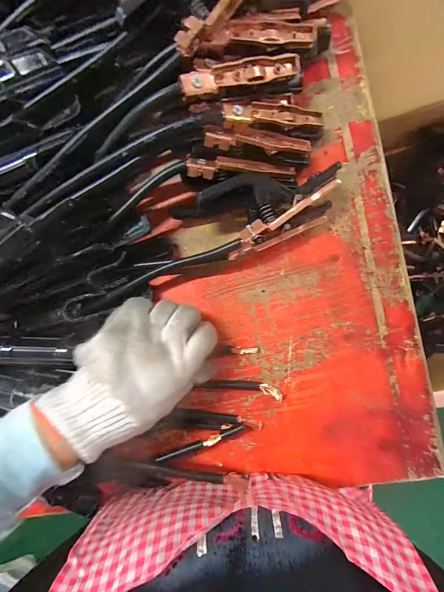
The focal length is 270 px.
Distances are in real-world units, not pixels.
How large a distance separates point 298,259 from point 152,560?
0.835 ft

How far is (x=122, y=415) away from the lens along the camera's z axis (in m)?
0.20

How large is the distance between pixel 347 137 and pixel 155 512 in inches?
14.23

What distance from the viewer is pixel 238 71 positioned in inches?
8.16

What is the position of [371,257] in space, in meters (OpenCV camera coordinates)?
(0.142, -0.037, 0.257)

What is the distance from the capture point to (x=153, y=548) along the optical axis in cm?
17.8

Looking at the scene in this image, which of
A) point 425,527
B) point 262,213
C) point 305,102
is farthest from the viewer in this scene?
point 425,527

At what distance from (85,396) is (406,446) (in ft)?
0.96

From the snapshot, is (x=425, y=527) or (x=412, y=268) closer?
(x=425, y=527)

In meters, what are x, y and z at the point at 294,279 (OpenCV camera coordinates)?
(0.071, -0.016, 0.267)

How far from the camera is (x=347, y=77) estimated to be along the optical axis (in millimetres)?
253

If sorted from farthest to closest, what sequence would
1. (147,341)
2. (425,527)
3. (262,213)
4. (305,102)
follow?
(425,527)
(305,102)
(262,213)
(147,341)

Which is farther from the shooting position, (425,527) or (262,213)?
(425,527)

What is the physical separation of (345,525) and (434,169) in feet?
1.67

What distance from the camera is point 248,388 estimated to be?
0.28m

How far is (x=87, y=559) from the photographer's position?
0.605 ft

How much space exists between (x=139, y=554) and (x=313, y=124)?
0.35 meters

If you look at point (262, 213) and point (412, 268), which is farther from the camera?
point (412, 268)

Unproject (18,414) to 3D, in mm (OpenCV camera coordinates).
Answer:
(-146, 85, 194)

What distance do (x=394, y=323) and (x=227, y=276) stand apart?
16.5 cm

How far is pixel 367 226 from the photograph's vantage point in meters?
0.26

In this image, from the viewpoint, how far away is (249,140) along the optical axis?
0.23 meters

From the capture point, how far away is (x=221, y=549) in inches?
6.66
